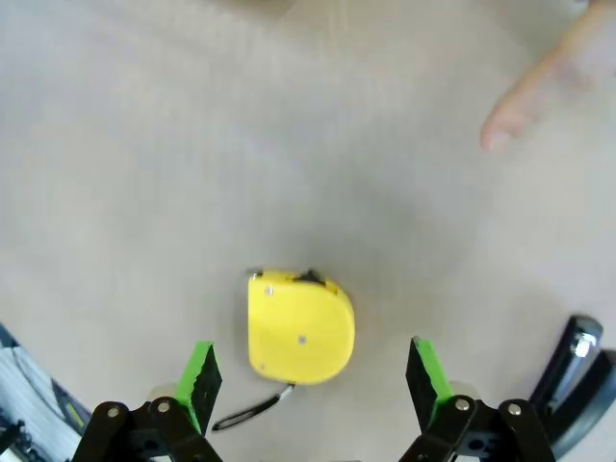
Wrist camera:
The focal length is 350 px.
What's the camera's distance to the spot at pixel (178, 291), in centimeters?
20.3 centimeters
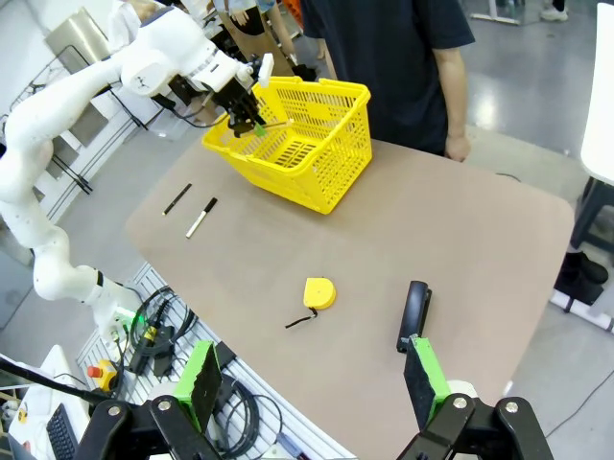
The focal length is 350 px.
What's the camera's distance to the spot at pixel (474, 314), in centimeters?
52.7 centimeters
